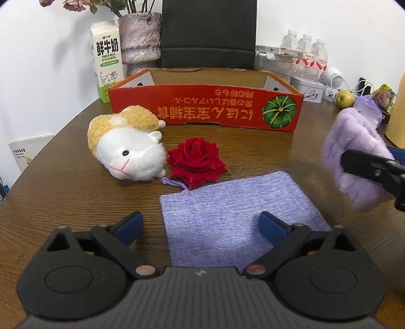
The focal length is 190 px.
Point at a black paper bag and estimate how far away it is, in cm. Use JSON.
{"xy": [209, 33], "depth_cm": 40.1}
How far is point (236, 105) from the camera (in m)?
0.28
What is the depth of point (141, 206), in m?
0.17
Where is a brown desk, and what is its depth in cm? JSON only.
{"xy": [63, 197], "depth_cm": 17.4}
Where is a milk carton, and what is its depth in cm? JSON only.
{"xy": [107, 62], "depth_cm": 38.5}
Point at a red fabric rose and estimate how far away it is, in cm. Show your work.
Pixel: (196, 162)
Opposite edges: (171, 169), (218, 155)
Apparent span = sqrt((218 - 171)^2 + (169 - 155)^2) = 49 px
Actual span: about 5.0 cm
Distance = focal length * actual span / apparent span = 190 * 5.0 / 49 = 19.4 cm
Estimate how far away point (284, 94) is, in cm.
25.8
